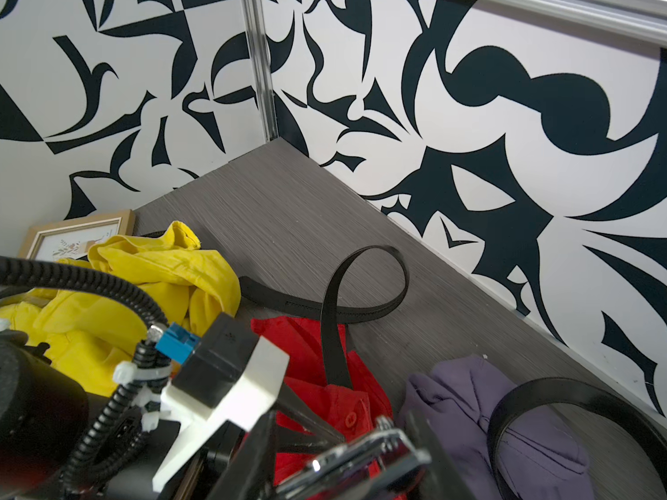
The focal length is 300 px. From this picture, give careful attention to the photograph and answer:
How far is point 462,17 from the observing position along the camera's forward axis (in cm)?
40.3

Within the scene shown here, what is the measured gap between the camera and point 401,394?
45.2 centimetres

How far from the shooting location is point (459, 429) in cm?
35.9

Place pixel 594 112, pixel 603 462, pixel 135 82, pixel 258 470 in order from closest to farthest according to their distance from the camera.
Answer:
1. pixel 258 470
2. pixel 594 112
3. pixel 603 462
4. pixel 135 82

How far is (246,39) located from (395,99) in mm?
389

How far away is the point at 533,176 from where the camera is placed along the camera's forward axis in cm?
42.9

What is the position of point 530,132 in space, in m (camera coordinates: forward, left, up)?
(0.405, -0.273, 0.151)

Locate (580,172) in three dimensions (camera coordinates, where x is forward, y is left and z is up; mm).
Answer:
(382, -325, 94)

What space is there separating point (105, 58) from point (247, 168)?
0.33 m

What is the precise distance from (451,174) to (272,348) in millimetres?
480

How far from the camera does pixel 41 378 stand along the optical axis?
0.15 m

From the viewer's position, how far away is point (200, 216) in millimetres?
691

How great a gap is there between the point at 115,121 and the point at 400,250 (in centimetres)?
61.7

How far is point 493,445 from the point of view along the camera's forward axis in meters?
0.34

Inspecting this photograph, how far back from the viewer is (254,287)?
1.869 feet

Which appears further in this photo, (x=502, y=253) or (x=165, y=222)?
(x=165, y=222)

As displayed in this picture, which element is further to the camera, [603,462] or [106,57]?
[106,57]

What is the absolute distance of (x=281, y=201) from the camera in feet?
2.36

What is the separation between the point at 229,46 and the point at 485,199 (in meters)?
0.62

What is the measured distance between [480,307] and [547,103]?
31.9cm

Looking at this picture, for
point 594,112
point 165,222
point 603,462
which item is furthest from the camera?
point 165,222

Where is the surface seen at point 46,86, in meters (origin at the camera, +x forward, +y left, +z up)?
(0.521, 0.477, 0.255)
